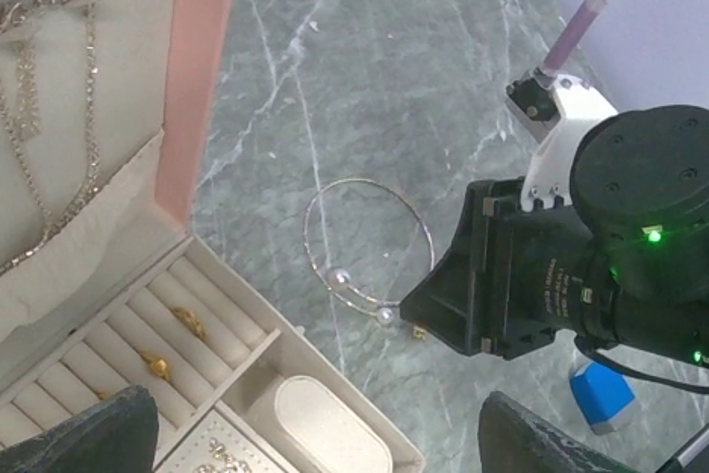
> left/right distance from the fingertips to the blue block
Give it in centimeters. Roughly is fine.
My estimate is 21 cm to the right.
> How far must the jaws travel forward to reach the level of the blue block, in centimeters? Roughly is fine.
20 cm forward.
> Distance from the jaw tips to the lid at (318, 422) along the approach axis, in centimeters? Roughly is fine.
Estimated 8 cm.
